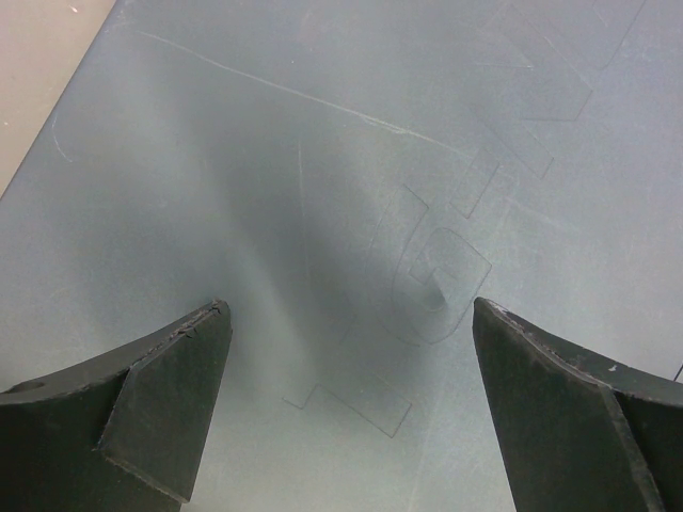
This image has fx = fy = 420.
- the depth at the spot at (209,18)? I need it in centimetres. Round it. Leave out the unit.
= 14
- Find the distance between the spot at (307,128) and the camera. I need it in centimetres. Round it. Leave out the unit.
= 15
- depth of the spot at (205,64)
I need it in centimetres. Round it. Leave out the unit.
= 14
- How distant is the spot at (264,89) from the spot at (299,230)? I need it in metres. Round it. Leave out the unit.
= 0.05
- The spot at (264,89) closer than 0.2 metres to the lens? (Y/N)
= Y
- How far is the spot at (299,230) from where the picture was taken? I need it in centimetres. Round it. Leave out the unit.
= 15
